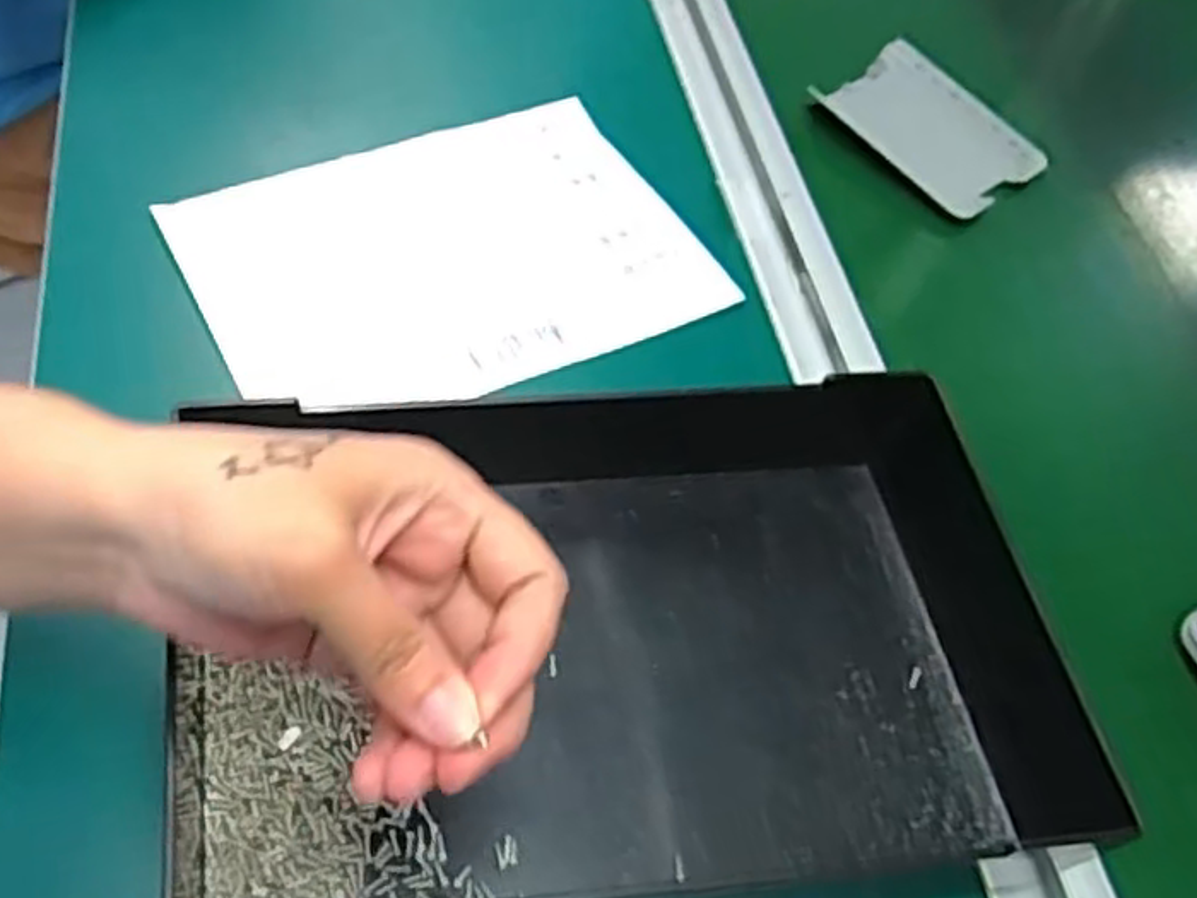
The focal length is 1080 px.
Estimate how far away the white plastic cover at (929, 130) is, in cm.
53.5
